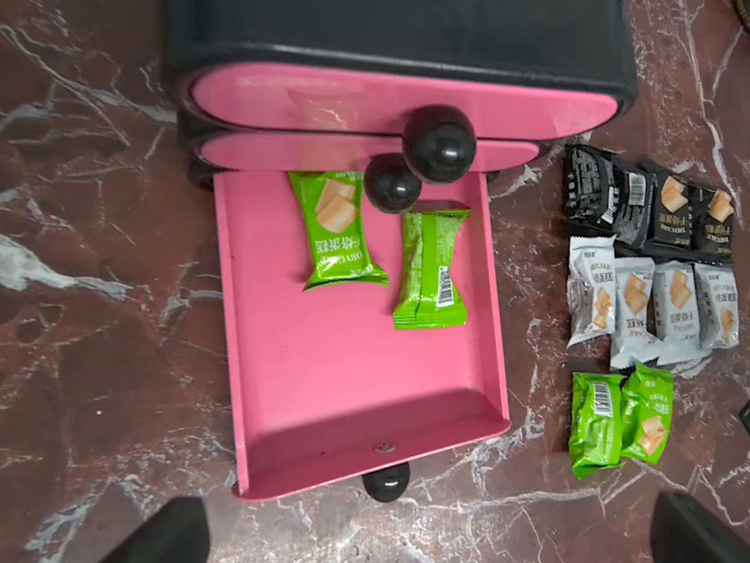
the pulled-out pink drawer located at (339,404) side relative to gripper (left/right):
left
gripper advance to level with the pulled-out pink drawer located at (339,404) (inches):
7
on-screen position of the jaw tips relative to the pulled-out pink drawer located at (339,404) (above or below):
below
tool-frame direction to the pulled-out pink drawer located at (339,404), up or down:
down
